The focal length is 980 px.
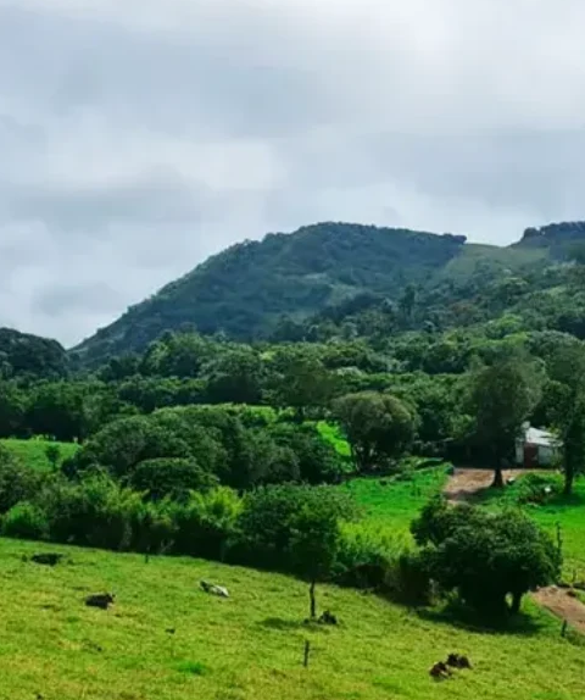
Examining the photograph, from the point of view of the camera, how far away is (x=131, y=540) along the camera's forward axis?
63916mm

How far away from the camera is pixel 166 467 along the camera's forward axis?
232 feet

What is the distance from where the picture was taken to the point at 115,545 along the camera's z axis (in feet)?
210

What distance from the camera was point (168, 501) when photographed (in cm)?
6595

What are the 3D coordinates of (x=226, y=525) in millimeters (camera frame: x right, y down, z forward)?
(-4275, 11281, 62248)

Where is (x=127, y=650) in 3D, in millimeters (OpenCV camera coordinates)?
(-5786, 10535, 33532)

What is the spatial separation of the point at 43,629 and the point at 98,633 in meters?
2.02

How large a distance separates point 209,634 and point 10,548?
25.6 metres

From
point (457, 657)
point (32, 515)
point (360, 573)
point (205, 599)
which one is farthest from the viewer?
point (32, 515)

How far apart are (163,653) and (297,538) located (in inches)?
756

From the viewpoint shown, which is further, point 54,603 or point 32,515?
point 32,515

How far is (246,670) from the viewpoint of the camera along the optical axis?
107ft

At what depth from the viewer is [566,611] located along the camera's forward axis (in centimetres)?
5161

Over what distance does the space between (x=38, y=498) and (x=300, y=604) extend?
26300 millimetres

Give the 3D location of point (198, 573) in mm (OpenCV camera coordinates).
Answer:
(-5385, 12771, 54942)

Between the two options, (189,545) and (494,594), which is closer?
(494,594)

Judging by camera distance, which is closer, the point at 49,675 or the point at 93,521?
the point at 49,675

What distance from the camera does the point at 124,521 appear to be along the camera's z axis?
63937 millimetres

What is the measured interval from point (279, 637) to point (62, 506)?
29.8 meters

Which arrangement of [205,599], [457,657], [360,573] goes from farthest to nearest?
[360,573], [205,599], [457,657]

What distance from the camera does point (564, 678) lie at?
3827 cm

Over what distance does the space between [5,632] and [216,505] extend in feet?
99.7

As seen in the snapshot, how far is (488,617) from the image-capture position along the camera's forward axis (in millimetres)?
50353
